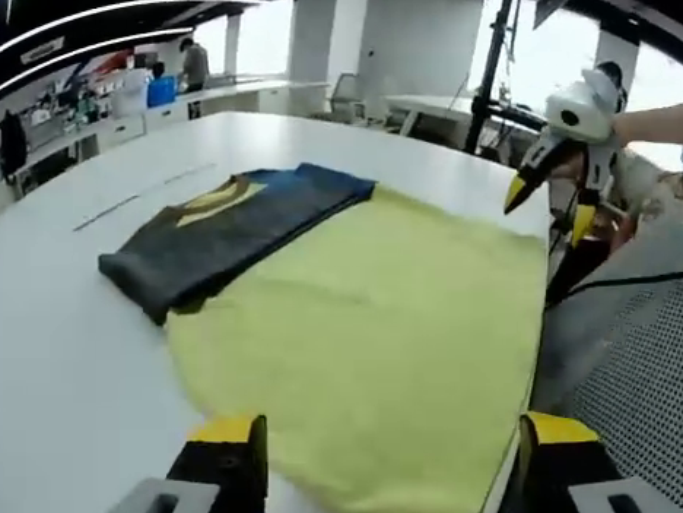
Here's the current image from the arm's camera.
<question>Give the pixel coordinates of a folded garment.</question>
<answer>(x=224, y=224)</answer>
